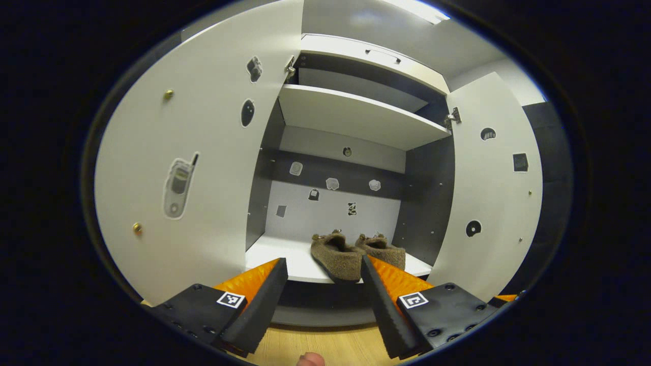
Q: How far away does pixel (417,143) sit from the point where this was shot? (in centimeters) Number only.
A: 47.5
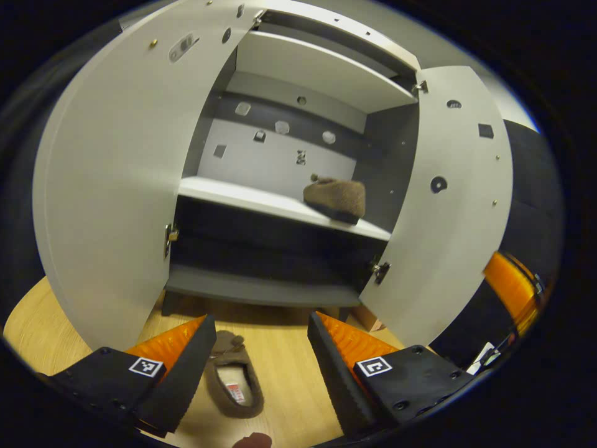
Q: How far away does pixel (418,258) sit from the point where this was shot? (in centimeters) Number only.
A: 35.0
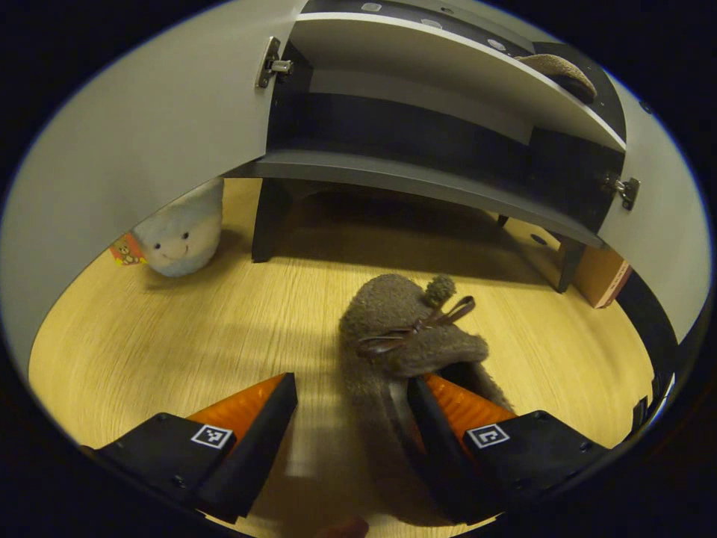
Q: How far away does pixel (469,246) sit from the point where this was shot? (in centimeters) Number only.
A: 36.0
